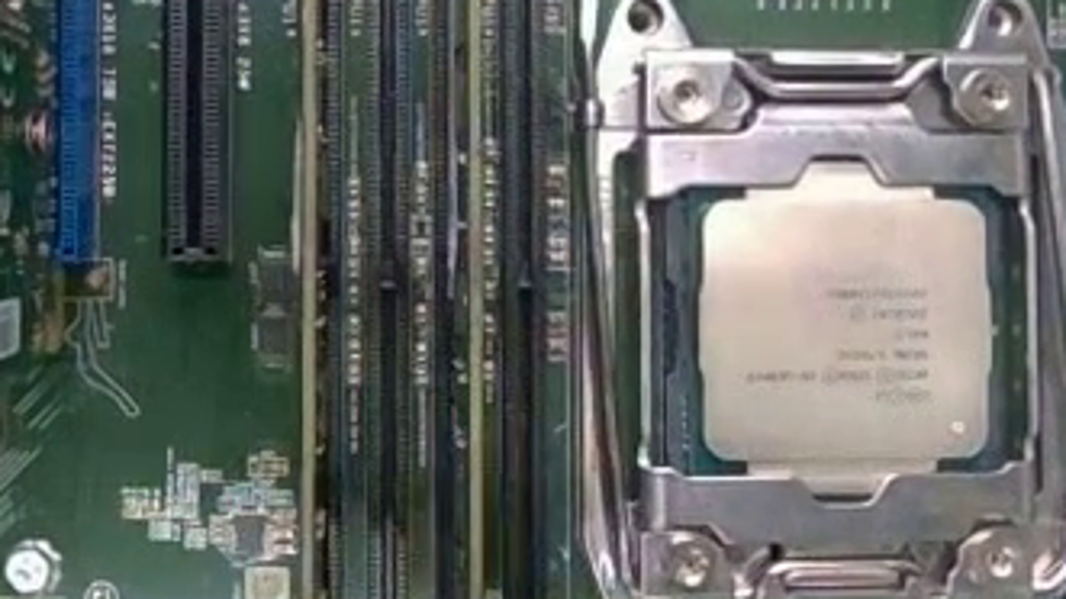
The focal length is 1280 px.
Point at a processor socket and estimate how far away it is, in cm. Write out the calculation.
Pixel: (838, 326)
Edge pixels: (847, 165), (847, 478)
Size in pixels = 478 - 165 = 313 px
Physical size ~ 4.6 cm
Depth = focal length * physical size / size in pixels = 1280 * 4.6 / 313 = 18.8 cm
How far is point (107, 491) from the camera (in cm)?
19.2
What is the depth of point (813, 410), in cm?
18.8
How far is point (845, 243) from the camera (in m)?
0.19
